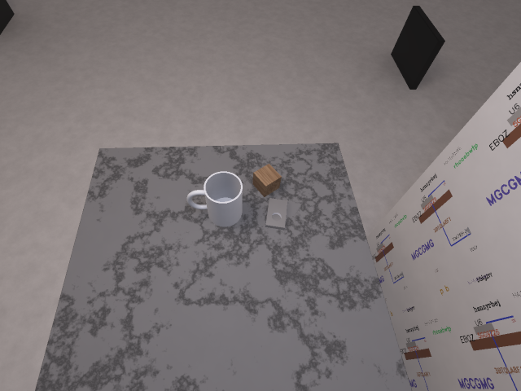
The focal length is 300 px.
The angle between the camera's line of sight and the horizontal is 57 degrees.
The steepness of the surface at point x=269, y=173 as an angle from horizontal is 0 degrees.
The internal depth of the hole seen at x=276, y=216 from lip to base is 7 millimetres.
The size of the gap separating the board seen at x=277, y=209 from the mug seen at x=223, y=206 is 53 millimetres.
